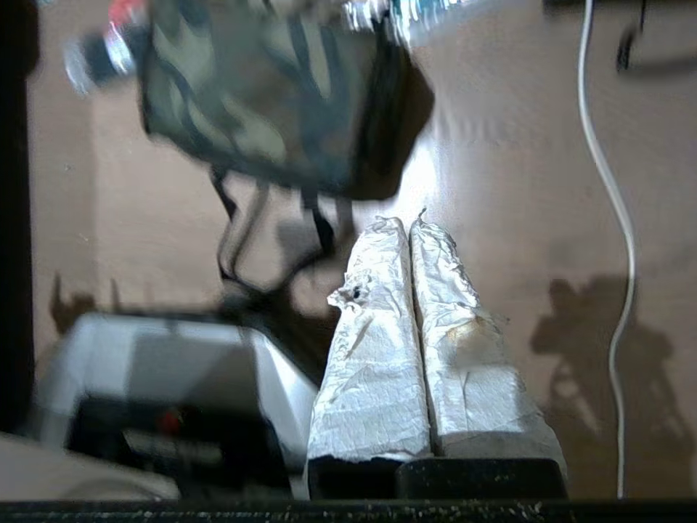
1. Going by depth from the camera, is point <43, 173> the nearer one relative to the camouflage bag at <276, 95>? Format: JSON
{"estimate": false}
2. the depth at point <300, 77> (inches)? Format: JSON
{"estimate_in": 21.8}
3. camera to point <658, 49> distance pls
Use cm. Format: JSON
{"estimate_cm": 61.5}
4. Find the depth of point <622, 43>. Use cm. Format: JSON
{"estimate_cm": 62.5}
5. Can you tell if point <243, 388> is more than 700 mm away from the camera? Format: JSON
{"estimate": false}
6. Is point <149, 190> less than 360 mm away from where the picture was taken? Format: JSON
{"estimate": false}
